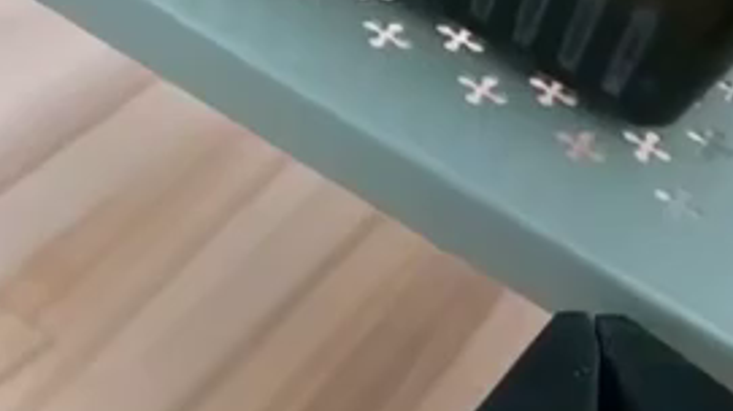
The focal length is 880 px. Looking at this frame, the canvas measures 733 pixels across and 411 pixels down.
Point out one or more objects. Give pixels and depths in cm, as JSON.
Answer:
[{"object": "pale-green box", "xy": [455, 93], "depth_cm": 12.1}]

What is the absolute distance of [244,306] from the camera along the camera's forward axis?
0.271 m

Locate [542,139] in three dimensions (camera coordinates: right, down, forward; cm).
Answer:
(2.4, -0.9, 11.8)

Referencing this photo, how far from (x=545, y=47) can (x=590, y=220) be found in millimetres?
26

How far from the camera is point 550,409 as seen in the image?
76 millimetres

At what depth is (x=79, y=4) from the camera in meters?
0.130

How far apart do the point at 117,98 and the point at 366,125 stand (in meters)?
0.220

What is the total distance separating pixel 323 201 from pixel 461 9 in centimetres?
18.2

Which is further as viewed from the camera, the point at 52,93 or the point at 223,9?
the point at 52,93

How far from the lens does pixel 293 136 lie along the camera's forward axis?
0.121 metres

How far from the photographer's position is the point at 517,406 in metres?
0.077

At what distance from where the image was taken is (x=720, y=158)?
0.122 meters

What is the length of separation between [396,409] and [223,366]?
0.051 m

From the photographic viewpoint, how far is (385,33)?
0.126 meters

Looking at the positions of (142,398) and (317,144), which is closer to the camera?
(317,144)

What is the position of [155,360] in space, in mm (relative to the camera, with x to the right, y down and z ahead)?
(-57, 43, 256)

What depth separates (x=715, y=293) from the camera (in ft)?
0.348
